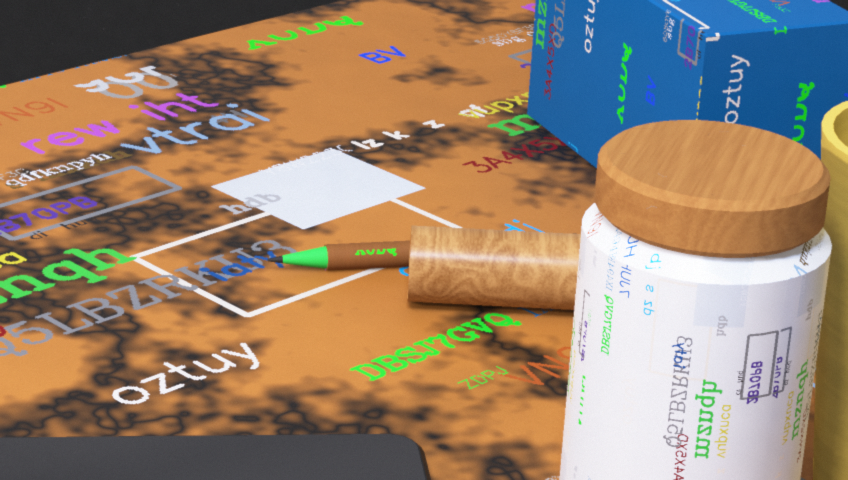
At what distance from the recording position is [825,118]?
0.617 metres

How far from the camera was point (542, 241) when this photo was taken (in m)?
0.743

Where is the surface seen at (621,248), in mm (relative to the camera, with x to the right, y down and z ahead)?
(48, 2, 570)

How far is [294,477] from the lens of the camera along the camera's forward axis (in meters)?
0.630

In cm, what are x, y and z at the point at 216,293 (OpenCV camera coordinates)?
(-6.7, 1.7, 75.3)

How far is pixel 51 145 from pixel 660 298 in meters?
0.360

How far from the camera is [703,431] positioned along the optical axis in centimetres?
57.5

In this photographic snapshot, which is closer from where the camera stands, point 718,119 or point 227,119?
point 718,119

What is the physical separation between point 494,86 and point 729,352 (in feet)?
1.294

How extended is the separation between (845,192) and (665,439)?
0.265 ft

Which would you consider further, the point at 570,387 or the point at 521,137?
the point at 521,137

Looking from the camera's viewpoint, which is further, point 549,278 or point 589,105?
point 589,105

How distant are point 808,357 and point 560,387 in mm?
135

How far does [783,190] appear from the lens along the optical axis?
22.14 inches

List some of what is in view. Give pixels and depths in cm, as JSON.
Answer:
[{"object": "jar", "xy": [697, 306], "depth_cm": 56.2}]

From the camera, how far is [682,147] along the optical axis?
23.04 inches

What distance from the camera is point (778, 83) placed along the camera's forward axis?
2.640 ft

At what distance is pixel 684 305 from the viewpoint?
56.2 cm
